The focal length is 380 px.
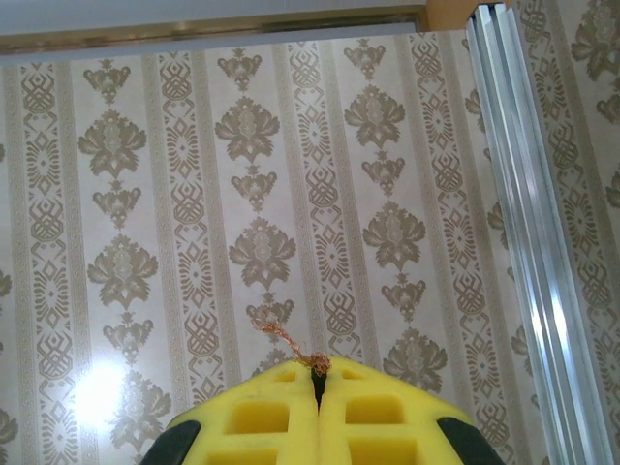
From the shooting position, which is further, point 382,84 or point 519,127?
point 382,84

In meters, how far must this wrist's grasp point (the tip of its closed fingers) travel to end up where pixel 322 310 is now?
0.299

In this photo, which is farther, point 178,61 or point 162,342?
point 178,61

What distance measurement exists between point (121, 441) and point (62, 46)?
80.22 inches

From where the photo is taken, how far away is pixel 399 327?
393 millimetres

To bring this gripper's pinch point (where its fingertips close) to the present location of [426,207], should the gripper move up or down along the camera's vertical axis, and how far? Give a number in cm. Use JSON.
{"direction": "up", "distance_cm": 6.2}

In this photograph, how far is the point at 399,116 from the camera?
42.1 cm

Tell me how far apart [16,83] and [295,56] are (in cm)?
29.4

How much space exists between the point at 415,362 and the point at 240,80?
35.3 cm

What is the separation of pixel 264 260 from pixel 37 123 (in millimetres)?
275

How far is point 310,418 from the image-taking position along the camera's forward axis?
6.4cm

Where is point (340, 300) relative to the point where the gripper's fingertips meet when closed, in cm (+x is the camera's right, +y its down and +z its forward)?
(2.7, 3.5, 29.8)

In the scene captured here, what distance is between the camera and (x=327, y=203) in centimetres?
40.3

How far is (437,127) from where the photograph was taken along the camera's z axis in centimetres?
42.2

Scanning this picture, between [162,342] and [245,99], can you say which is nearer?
[162,342]

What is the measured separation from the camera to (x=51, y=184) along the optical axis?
38.2cm

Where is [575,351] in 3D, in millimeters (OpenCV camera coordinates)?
(259, 117, 368)

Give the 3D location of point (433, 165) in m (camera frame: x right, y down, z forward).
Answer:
(0.133, -0.074, 0.417)

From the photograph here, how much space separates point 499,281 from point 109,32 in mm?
2075

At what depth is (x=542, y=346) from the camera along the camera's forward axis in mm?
386

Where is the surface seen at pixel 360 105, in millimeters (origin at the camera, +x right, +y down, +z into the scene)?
(53, -141, 419)

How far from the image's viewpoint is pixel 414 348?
0.391m

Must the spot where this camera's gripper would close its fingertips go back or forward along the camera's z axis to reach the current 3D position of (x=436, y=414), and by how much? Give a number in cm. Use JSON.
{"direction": "back", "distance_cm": 2.9}

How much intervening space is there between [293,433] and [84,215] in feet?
1.301

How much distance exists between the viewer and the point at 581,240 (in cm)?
35.4
